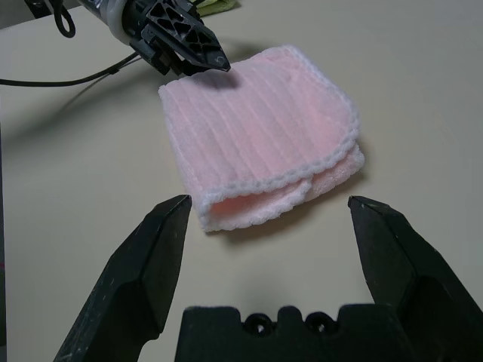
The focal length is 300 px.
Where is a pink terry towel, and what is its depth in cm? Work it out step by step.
Position in the image: (264, 132)
Edges: (178, 165), (353, 106)
Size in pixels = √((353 - 178)² + (165 - 106)²) = 185 px
Real size ≈ 14.0 cm
Depth = focal length × real size / size in pixels = 300 × 14.0 / 185 = 22.7 cm
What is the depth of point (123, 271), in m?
0.080
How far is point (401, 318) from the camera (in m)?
0.080
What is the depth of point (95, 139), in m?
0.286
